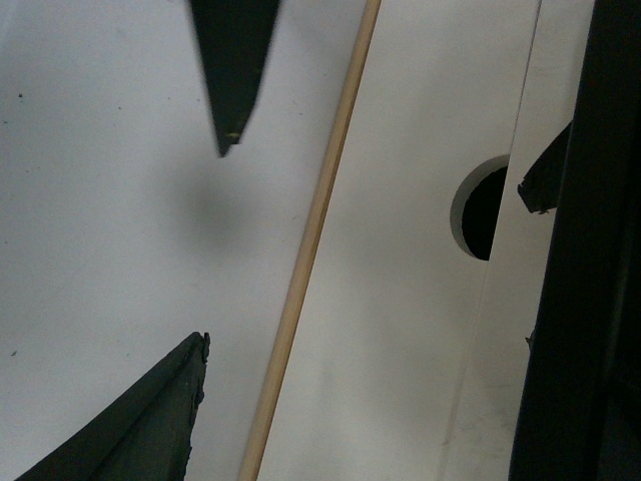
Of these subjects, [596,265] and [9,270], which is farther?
[9,270]

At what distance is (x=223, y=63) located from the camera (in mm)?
83

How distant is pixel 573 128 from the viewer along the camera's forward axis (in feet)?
0.260

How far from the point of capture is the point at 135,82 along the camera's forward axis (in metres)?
0.182

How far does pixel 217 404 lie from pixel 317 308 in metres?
0.075

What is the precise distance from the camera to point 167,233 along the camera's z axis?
19.3 centimetres

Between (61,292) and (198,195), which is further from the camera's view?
(198,195)

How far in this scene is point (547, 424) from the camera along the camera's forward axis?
73mm

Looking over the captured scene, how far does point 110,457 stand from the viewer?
0.064 m

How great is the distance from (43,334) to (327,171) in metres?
0.165

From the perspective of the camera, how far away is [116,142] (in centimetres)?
17.9

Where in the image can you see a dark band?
[577,301]

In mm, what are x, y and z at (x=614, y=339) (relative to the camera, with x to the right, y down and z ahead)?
(52, 17, 70)

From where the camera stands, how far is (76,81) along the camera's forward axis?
169mm

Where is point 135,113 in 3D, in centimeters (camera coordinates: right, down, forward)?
(-8.5, -6.1, 18.3)

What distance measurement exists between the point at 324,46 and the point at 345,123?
47mm

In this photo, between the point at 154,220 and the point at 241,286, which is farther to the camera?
the point at 241,286

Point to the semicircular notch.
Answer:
[482, 210]
